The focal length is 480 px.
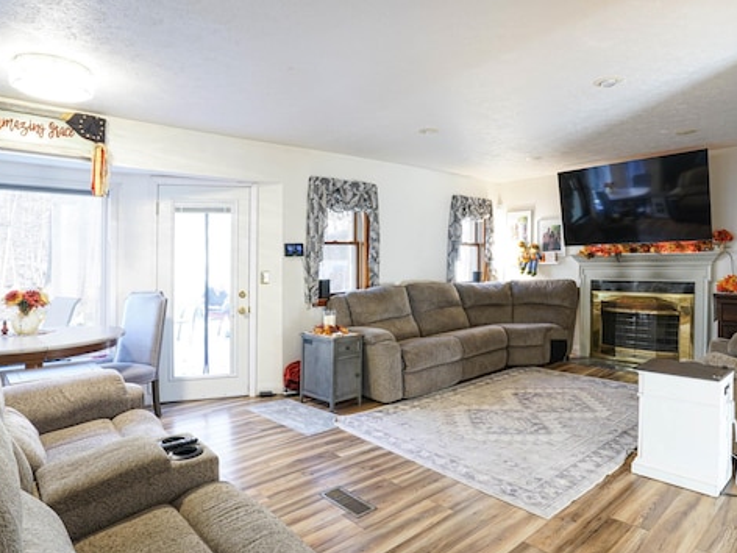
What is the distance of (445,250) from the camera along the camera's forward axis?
22.1 feet

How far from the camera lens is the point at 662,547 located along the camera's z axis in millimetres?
2244

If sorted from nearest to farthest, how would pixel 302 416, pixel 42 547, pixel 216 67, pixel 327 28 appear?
pixel 42 547, pixel 327 28, pixel 216 67, pixel 302 416

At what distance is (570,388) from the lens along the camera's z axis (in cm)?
488

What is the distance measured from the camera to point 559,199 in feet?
21.0

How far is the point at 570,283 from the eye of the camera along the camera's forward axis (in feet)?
20.6

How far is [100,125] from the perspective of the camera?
401 centimetres

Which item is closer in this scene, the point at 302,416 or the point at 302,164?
the point at 302,416

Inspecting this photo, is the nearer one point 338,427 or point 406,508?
point 406,508

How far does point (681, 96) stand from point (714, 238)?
8.27ft

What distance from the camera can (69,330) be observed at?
12.9 feet

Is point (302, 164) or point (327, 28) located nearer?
point (327, 28)

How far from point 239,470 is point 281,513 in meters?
0.67

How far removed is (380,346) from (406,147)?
2.18m

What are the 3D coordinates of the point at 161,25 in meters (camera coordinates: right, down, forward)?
(-1.06, -1.30, 2.49)

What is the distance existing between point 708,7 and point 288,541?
115 inches

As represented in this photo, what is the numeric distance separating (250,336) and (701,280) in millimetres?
5134

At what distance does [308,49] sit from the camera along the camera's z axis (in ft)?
8.98

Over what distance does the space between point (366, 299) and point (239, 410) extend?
1.67m

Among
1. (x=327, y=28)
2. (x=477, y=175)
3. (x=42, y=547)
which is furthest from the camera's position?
(x=477, y=175)

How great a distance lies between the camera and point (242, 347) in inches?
202

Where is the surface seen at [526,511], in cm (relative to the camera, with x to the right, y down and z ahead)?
(87, 128, 260)

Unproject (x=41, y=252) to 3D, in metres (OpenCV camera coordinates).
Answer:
(-2.97, -0.23, 4.56)
